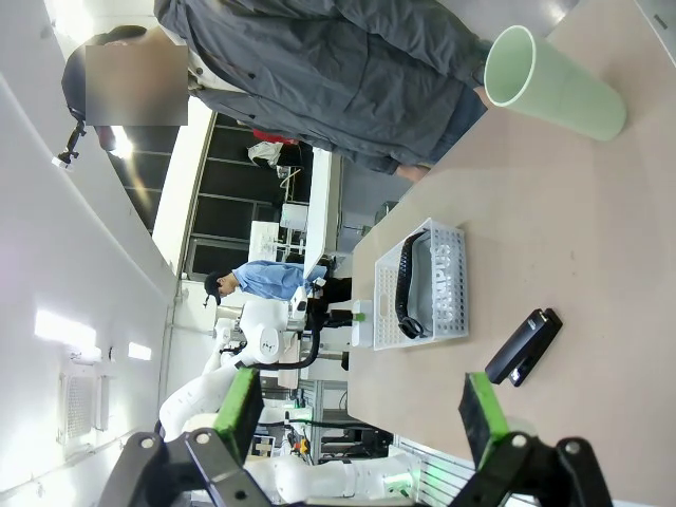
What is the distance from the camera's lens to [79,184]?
2.561m

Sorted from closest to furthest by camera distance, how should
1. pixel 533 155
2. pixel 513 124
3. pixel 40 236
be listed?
pixel 533 155, pixel 513 124, pixel 40 236

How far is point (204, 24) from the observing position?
0.591 m

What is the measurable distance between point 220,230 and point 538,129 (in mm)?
6820

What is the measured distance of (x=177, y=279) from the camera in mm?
6065

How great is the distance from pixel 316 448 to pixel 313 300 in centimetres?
159.1

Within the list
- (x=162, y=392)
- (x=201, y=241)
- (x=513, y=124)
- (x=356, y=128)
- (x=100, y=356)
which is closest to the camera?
(x=513, y=124)

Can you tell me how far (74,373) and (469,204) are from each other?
3134 mm

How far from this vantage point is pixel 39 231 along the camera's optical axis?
6.707ft

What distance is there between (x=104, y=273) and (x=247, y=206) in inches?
160.84

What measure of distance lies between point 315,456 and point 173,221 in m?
4.971

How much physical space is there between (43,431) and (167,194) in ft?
15.959

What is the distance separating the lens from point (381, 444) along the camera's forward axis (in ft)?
8.204

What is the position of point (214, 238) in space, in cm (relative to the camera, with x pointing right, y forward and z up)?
(-226.6, 672.8, 43.2)

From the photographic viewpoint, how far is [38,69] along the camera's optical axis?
170.4cm

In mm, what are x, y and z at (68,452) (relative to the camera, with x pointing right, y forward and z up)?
(-2104, 2164, -1482)

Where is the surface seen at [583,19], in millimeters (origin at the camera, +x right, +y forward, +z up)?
(330, 363, 327)

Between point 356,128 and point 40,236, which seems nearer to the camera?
point 356,128

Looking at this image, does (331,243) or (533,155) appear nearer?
(533,155)

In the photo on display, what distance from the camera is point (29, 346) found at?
187.4cm

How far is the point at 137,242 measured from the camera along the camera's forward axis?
4.105 metres

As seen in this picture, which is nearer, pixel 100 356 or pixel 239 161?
pixel 100 356

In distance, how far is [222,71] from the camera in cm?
68.5
